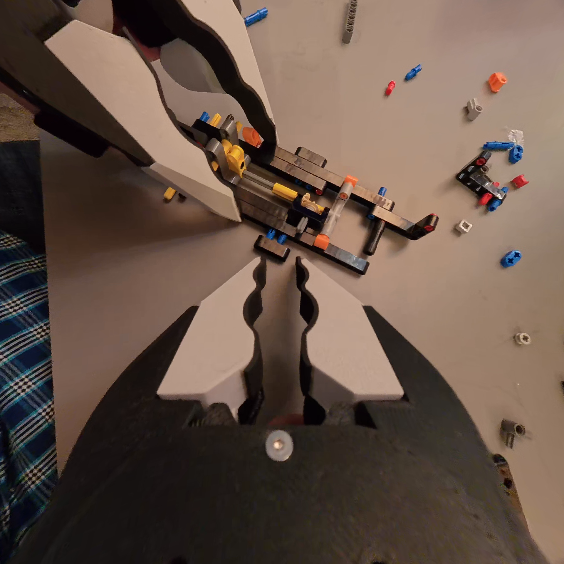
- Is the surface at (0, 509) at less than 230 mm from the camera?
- yes
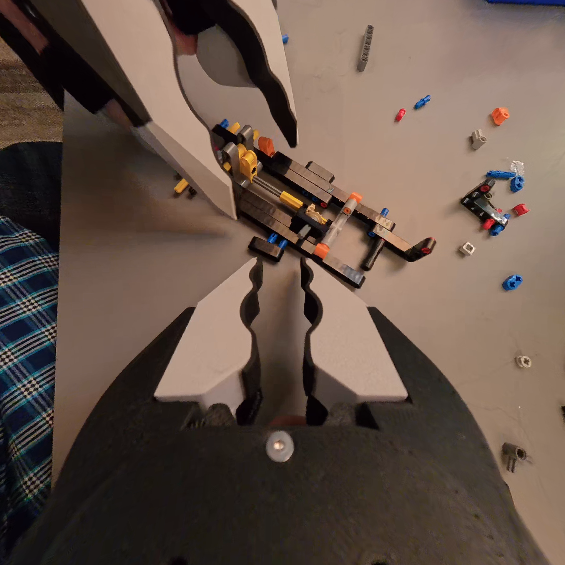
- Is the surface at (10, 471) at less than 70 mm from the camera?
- no
